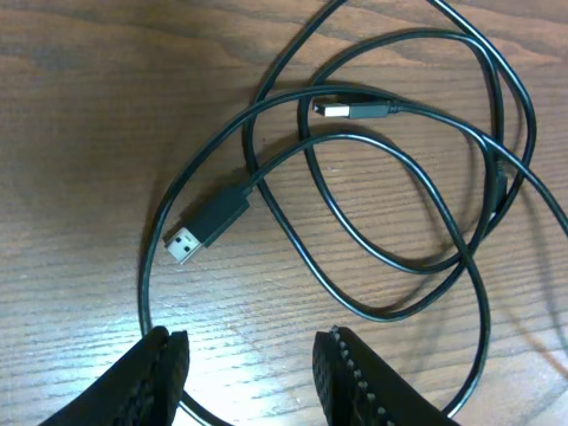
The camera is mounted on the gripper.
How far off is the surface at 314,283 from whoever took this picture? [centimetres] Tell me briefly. The camera sees the surface at 314,283 at a depth of 19.0 centimetres.
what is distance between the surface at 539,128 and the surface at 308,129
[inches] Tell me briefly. The distance separating the surface at 539,128 and the surface at 308,129 is roughly 5.9 inches.
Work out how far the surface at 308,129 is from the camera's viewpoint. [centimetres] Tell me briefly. From where the picture was taken, the surface at 308,129 is about 18.7 centimetres away.
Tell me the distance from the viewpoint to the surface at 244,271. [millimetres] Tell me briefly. The surface at 244,271 appears at a camera distance of 178 millimetres.
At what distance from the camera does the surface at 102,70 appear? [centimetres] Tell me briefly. In this image, the depth of the surface at 102,70 is roughly 15.6 centimetres.
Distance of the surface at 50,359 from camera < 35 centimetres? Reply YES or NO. YES.
